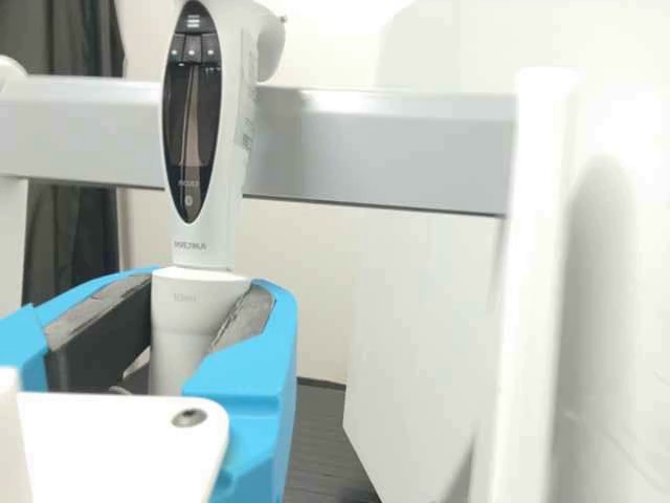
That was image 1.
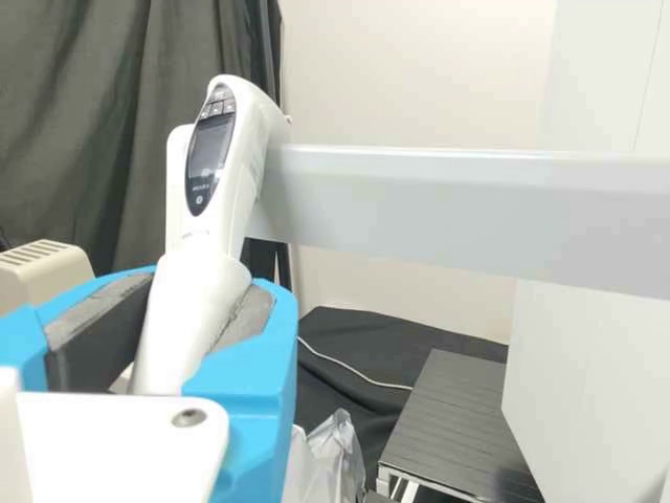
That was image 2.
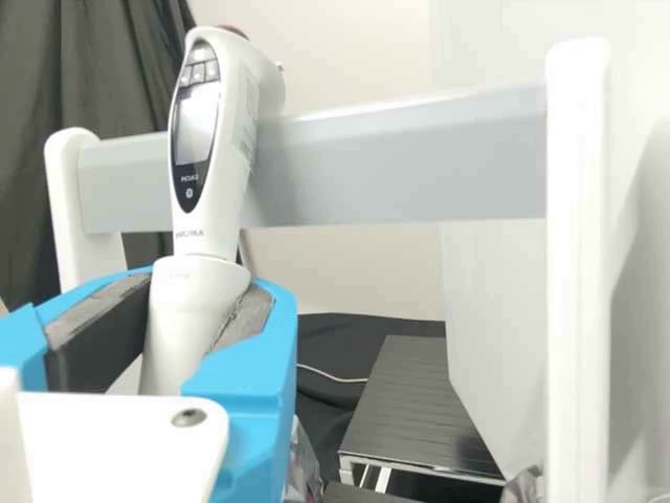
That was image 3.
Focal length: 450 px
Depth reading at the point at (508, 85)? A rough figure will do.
Roughly 173 mm
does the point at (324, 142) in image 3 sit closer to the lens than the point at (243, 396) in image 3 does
No
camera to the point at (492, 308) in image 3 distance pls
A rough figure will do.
Roughly 372 mm
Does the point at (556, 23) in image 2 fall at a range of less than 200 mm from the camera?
No
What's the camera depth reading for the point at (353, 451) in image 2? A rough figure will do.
Roughly 397 mm
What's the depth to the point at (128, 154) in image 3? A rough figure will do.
Roughly 253 mm
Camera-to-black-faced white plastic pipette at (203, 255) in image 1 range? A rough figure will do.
Roughly 121 mm
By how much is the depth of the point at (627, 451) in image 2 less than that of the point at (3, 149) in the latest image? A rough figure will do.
561 mm
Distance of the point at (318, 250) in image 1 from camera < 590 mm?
No
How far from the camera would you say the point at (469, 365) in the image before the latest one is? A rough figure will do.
Roughly 687 mm
